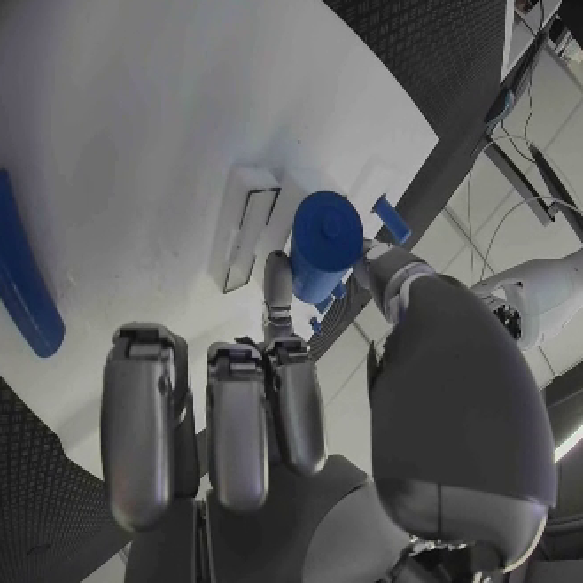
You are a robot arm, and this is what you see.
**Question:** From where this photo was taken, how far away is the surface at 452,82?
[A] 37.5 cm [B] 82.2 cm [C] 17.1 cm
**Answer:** [C] 17.1 cm

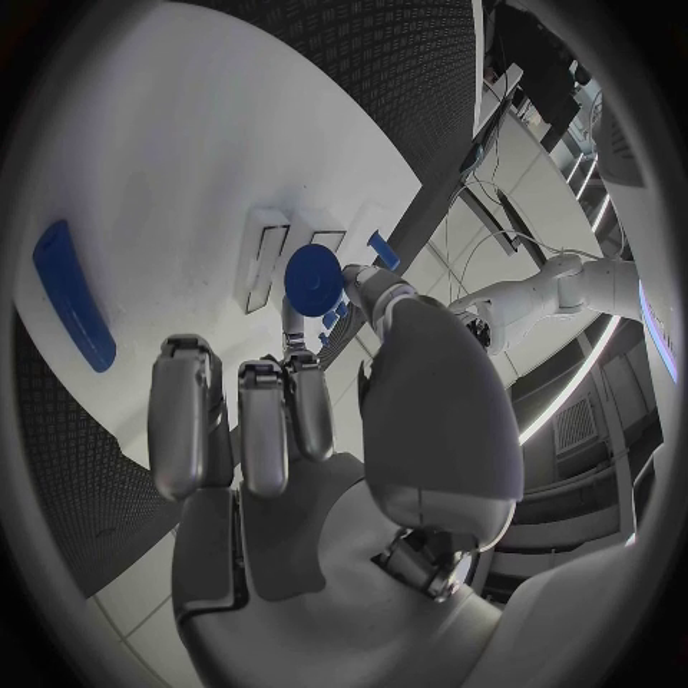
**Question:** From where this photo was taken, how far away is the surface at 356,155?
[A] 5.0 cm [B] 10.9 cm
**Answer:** [B] 10.9 cm

